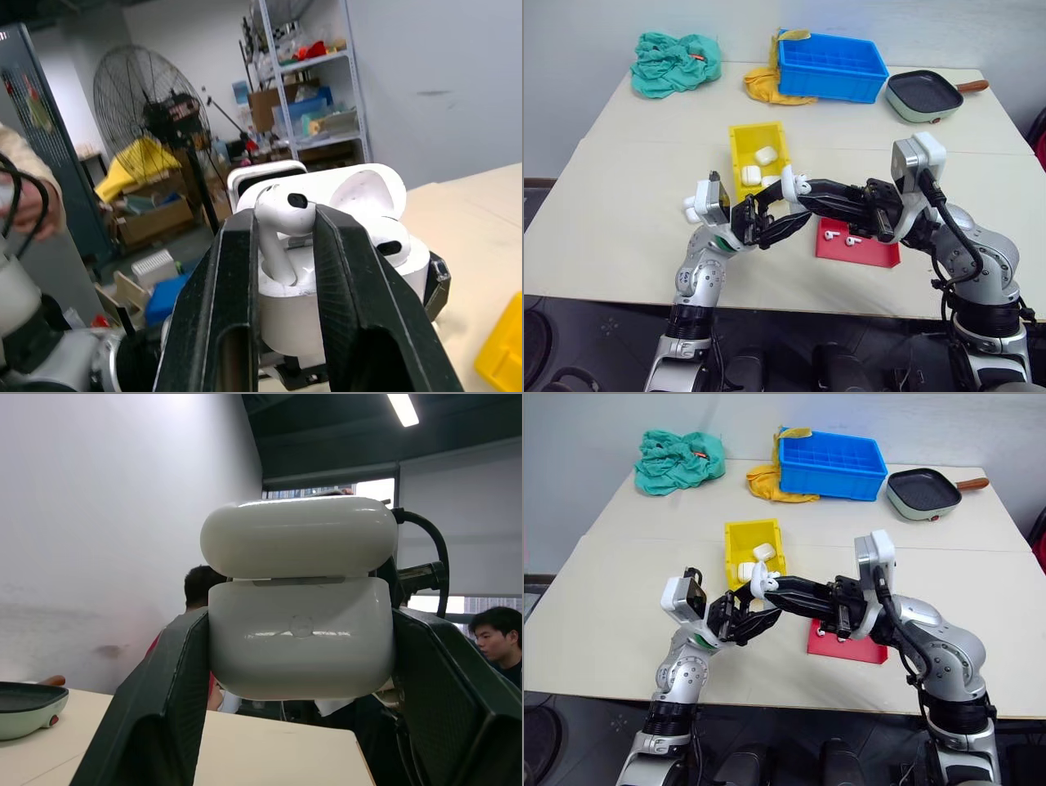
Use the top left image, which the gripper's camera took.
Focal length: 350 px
* **the earbud at column 280, row 216 distance from lens:** 9.0 cm
* **estimated depth of the spot at pixel column 404, row 304:** 6.1 cm
* **distance camera to the spot at pixel column 157, row 114:** 127.8 cm
* **estimated depth of the spot at pixel column 145, row 134:** 132.9 cm
* **the spot at pixel column 452, row 341 depth value:** 31.8 cm
* **the spot at pixel column 371, row 249 camera depth:** 7.1 cm
* **measured depth of the spot at pixel column 481, row 382:** 27.4 cm
* **distance camera to the spot at pixel column 512, row 215:** 51.7 cm
